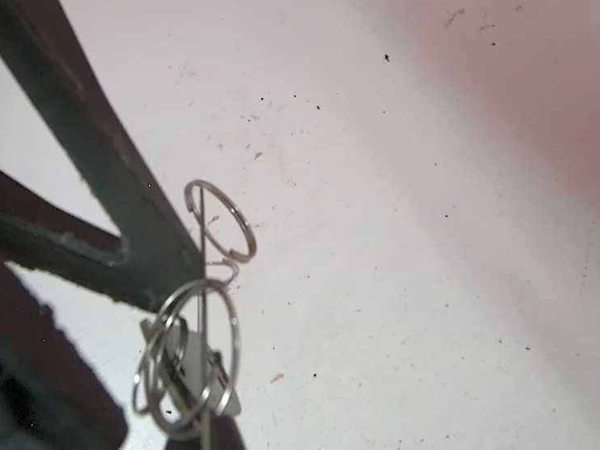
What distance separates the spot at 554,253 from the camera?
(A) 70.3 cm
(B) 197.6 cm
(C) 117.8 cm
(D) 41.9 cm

D

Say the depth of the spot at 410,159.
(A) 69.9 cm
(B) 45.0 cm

B

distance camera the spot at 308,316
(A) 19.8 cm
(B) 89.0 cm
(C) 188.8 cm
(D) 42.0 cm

D

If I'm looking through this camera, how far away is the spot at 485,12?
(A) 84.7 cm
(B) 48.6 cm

B

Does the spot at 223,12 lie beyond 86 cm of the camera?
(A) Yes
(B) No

B

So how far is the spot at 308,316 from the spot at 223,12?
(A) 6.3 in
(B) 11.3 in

B

